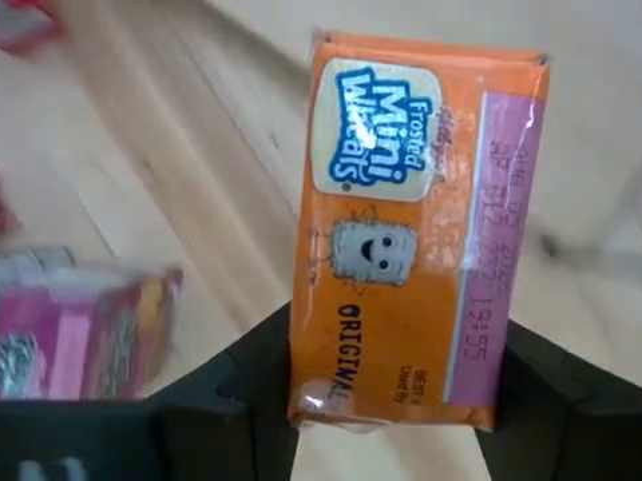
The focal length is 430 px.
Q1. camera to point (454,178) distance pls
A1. Around 2.7 inches

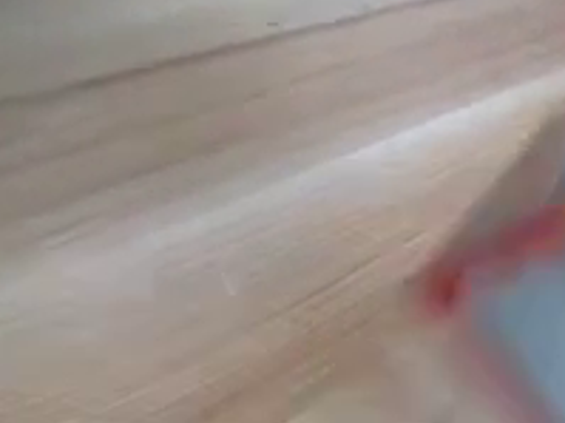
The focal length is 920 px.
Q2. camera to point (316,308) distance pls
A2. Around 8.5 inches

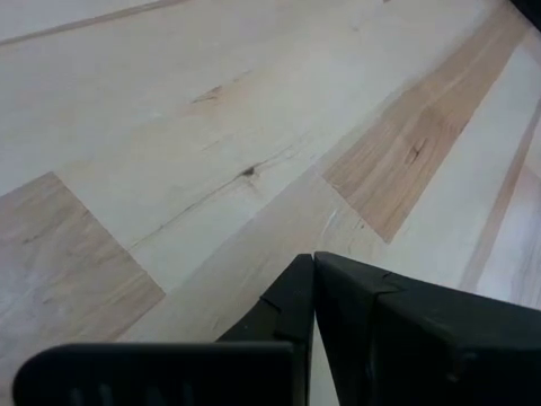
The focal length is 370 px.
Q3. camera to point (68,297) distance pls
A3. Around 3.0 inches

